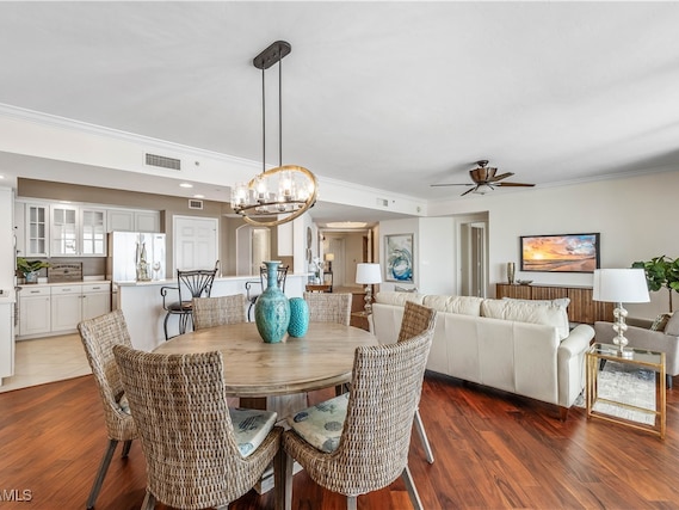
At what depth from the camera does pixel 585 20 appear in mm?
1822

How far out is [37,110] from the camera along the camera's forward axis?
8.84ft

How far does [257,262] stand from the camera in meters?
8.21

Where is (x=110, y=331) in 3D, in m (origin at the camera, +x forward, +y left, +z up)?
(1.92, 1.34, -0.45)

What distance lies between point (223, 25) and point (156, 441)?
1.99m

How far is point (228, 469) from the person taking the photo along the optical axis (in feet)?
4.14

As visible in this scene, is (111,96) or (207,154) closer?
(111,96)

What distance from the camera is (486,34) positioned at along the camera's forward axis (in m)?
1.91

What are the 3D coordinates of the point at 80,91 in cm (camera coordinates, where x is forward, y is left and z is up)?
(242, 191, 121)

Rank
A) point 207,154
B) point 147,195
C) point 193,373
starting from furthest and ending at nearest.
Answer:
point 147,195 > point 207,154 > point 193,373

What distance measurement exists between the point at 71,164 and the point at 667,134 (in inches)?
234

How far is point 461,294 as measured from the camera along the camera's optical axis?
25.5ft

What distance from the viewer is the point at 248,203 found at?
8.26ft

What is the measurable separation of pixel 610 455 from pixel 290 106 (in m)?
3.34

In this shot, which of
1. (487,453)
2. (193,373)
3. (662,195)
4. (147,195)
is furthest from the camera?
(147,195)

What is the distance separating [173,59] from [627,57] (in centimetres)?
287

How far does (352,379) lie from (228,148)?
3.34 meters

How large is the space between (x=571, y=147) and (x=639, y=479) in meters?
3.42

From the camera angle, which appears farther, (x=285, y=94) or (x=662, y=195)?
(x=662, y=195)

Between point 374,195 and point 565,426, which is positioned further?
point 374,195

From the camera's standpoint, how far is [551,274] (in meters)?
6.10

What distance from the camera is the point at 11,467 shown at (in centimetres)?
198

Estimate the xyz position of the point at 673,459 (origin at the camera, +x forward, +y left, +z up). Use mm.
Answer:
(2127, -2068, -1266)
